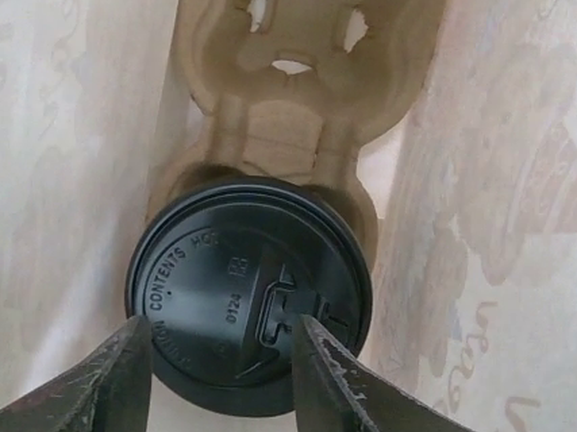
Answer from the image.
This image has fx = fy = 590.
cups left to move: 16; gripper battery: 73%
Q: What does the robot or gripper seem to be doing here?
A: It seems to be reaching for a lidded cup in a drink carrier, or placing it there.
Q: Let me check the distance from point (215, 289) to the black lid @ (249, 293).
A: 0.4 inches.
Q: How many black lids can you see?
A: Just one
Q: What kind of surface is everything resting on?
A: A pale, patterned surface
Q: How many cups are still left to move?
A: 16 cups
